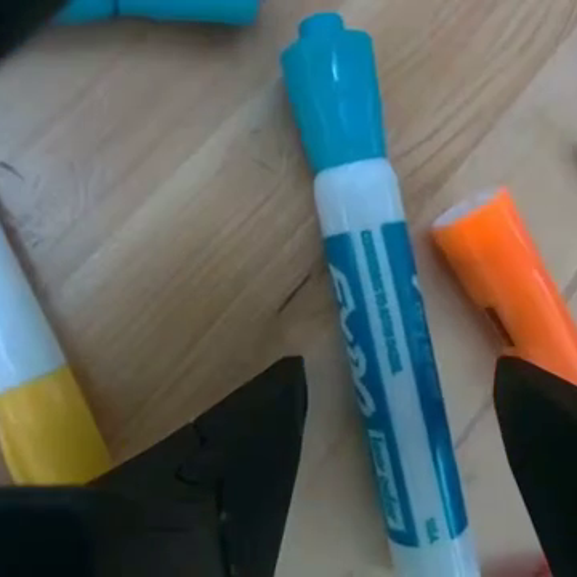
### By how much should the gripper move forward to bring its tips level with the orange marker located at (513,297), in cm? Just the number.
0.7

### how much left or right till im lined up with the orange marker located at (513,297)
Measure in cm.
right by 2.3

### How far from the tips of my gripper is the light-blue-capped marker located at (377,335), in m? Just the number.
0.019

